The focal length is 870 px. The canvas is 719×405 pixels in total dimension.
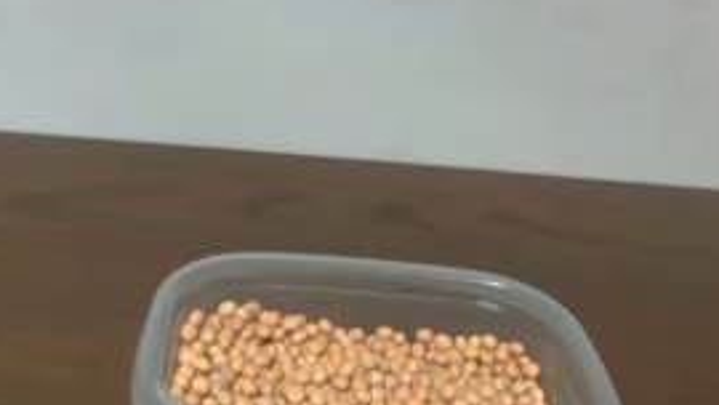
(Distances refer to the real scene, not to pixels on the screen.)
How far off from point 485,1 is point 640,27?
108 mm

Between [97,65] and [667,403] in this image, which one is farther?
[97,65]

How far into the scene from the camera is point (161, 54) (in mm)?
576

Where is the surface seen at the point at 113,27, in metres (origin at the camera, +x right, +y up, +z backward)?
(-0.162, 0.113, -0.564)

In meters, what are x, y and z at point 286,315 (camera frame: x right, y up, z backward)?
(-0.030, -0.045, -0.338)

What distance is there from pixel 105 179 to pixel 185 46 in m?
0.103

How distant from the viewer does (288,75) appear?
594mm

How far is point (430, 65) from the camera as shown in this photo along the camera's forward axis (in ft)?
1.974

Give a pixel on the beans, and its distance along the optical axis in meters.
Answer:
[352,379], 0.310 meters

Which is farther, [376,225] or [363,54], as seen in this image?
[363,54]

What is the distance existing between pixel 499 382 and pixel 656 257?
276mm

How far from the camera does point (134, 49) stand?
57.2 centimetres

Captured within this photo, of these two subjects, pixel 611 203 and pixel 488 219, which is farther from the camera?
pixel 611 203

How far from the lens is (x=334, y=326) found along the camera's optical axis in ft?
1.112

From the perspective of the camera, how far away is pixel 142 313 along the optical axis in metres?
0.421

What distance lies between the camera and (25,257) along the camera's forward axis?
0.455 meters

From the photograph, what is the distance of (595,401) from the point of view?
286 mm

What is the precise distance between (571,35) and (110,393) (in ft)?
1.298
